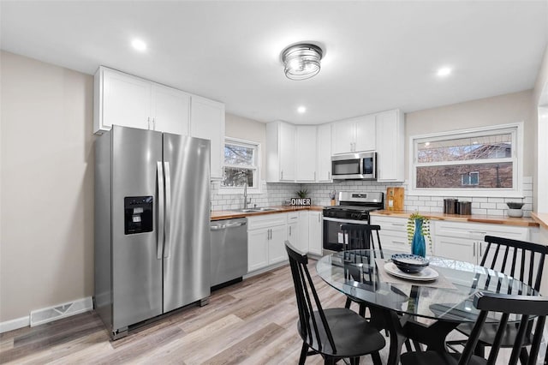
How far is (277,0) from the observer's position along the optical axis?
167cm

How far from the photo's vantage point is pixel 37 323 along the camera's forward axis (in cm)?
240

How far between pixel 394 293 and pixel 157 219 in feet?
6.66

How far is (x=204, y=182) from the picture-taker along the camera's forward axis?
280cm

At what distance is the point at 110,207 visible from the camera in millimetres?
2250

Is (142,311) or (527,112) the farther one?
(527,112)

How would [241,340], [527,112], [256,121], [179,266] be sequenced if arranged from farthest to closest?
[256,121] > [527,112] > [179,266] > [241,340]

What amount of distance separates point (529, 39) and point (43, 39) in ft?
12.8

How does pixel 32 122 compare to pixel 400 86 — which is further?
pixel 400 86

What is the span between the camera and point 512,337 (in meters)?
1.44

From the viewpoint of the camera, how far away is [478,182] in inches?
140

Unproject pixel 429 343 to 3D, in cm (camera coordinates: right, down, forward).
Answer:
(87, 90, 148)

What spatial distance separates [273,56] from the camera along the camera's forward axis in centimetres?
237

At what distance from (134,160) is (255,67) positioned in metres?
1.44

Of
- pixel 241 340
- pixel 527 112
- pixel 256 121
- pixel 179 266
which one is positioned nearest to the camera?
pixel 241 340

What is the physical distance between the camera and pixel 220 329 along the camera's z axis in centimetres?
236

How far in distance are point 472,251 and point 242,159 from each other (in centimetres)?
338

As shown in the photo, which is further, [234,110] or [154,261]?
[234,110]

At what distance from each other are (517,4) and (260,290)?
3.39m

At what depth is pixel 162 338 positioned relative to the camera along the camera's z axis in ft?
7.24

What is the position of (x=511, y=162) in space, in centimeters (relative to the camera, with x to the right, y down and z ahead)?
(301, -25, 332)

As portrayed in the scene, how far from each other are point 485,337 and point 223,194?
336cm

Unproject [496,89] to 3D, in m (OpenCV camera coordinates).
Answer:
(2.64, -1.11, 3.12)
